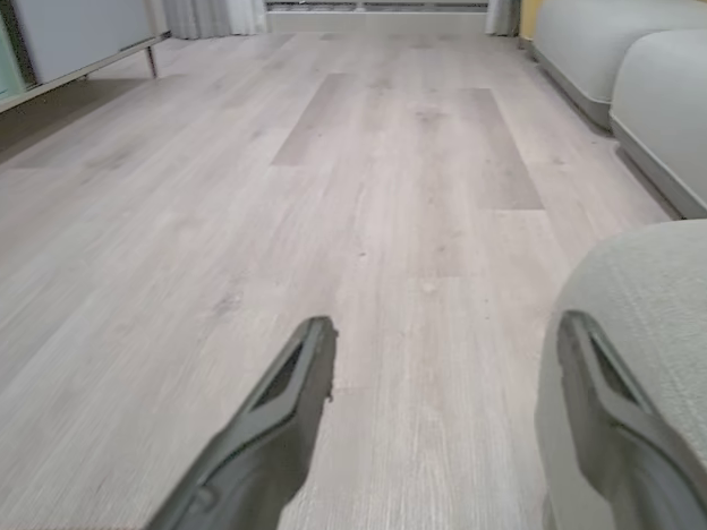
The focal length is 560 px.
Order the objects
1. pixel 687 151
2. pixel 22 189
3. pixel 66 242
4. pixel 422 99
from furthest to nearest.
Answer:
pixel 422 99 > pixel 22 189 > pixel 66 242 > pixel 687 151

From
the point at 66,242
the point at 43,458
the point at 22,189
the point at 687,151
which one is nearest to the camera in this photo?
the point at 43,458

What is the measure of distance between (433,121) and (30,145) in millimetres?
1320

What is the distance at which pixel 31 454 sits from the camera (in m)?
0.811

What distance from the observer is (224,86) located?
255.5 cm

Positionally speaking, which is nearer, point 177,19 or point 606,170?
point 606,170

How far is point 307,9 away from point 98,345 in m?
3.481

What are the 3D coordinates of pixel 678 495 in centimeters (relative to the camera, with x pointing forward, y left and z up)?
(6.9, -4.2, -3.0)

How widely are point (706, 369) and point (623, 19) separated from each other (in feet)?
5.410

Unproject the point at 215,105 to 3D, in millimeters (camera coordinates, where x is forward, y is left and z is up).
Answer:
(2283, 527, 621)

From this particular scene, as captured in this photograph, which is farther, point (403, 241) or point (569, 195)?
point (569, 195)

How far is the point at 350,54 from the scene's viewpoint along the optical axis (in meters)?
3.082

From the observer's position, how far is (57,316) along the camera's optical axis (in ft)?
3.566

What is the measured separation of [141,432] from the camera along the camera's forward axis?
823 millimetres

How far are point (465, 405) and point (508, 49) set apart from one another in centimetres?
282.4

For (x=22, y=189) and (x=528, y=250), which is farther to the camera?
(x=22, y=189)

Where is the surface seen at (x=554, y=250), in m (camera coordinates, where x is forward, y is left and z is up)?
(1.139, -0.422, 0.028)

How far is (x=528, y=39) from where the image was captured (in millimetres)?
2853

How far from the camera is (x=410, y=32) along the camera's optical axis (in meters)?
3.694

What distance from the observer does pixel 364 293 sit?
1.065 metres

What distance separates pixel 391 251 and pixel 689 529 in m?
1.127

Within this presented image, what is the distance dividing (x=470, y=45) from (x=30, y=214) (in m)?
2.540

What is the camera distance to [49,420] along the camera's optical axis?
2.822ft
